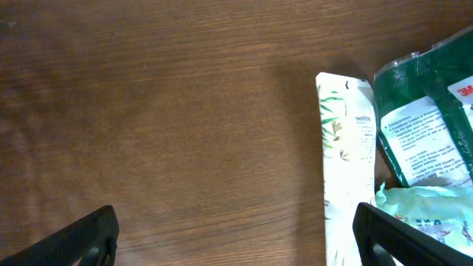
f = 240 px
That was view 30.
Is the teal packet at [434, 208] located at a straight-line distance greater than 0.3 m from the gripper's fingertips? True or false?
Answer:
false
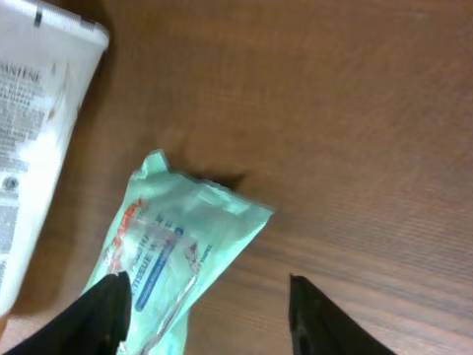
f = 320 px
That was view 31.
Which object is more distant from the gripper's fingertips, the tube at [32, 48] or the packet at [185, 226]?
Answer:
the tube
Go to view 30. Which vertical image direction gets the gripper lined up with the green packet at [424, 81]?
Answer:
up
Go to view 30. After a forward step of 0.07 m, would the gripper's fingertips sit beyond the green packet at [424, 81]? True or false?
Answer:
false
